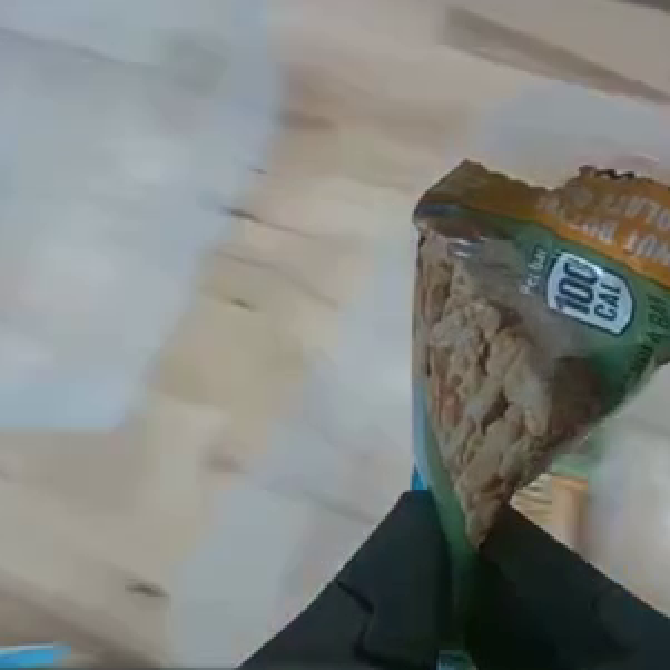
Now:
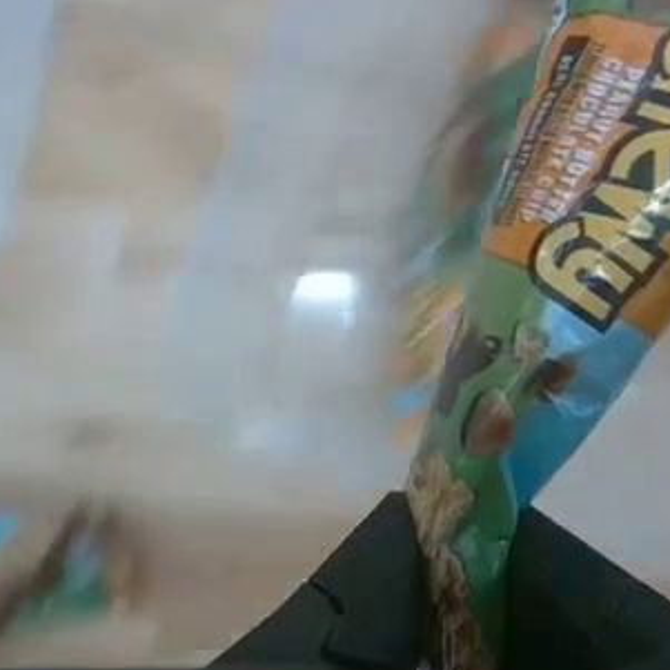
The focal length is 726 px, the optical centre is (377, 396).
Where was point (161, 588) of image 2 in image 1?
out of view
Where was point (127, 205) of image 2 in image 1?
[226, 411]
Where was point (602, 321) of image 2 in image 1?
moved
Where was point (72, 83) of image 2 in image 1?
[212, 303]
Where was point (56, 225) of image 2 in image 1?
[169, 414]
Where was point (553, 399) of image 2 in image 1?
moved
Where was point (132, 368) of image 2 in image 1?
[193, 546]
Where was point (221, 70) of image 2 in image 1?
[330, 315]
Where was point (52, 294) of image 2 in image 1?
[150, 469]
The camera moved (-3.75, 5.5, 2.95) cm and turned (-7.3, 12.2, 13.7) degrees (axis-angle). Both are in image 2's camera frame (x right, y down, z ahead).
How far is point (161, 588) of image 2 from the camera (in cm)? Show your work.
Same point in image 1: out of view, so can't triangulate
Estimated depth ≈ 23.3 cm
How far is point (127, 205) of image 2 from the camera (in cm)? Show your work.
Same point in image 1: (226, 411)
Lens distortion: small
With the camera's turn undone = (226, 411) rotated by (7.3, -12.2, -13.7) degrees = (53, 374)
Disparity in y = 374 - 205 = 169 px
Pixels from centre = 374 - 396 = -22 px
Depth = (focal length · move down - pixels from centre · move ahead) / disparity = (726 · 5.5 - (-22) · 2.95) / 169 = (3993 - (-64.9)) / 169 = 4057.9 / 169 = 24.0 cm
